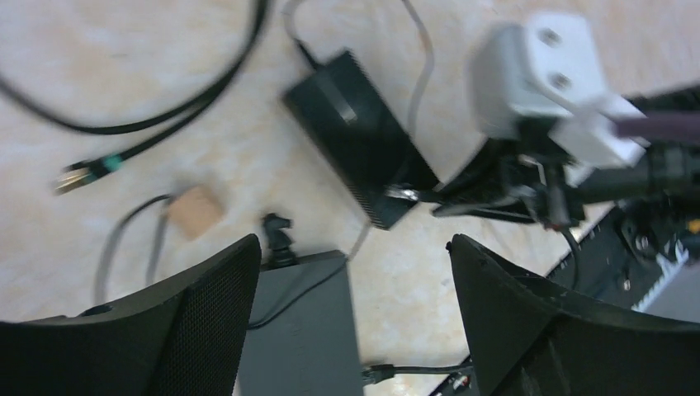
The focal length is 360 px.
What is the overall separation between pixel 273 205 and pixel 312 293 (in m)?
0.078

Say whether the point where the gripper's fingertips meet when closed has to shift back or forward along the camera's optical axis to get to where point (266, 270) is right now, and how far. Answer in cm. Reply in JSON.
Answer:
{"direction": "forward", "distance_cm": 12.5}

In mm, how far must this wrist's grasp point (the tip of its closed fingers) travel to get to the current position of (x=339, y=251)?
165

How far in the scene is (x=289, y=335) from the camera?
11.06 inches

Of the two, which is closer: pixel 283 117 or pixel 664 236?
pixel 283 117

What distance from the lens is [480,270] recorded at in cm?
11.5

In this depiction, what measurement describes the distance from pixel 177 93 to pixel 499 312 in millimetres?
272

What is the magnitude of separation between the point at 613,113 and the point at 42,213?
13.54 inches

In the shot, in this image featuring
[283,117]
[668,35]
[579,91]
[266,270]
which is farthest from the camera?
[668,35]

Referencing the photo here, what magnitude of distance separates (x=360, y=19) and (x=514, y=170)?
207 millimetres

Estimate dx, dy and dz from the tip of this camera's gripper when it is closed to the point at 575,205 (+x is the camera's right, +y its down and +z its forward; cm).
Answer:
(11.0, -1.5, 2.8)

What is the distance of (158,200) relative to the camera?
27.1 centimetres

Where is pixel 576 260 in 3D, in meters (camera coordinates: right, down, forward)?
(0.245, 0.069, 0.393)

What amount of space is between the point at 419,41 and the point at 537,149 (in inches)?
8.58

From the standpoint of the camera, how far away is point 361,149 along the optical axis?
0.291 m

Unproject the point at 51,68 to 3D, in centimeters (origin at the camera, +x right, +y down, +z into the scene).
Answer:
(-21.3, -9.1, 24.7)

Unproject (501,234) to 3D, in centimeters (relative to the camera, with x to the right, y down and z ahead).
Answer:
(15.0, 3.8, 36.7)

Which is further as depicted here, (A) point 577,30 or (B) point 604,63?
(B) point 604,63

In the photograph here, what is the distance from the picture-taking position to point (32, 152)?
0.246 metres

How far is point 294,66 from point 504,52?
0.661 ft

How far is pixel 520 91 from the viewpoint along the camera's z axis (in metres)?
0.134

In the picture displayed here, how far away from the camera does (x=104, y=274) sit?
26.3 centimetres

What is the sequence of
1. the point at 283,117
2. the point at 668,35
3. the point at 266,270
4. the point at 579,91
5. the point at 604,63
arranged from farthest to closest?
the point at 668,35
the point at 604,63
the point at 283,117
the point at 266,270
the point at 579,91

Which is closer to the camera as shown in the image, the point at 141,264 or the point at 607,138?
the point at 607,138

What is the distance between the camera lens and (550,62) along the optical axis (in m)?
0.135

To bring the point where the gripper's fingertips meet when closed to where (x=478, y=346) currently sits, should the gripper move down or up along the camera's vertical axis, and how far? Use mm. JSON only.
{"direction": "down", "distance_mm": 30}

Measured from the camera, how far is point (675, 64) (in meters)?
0.433
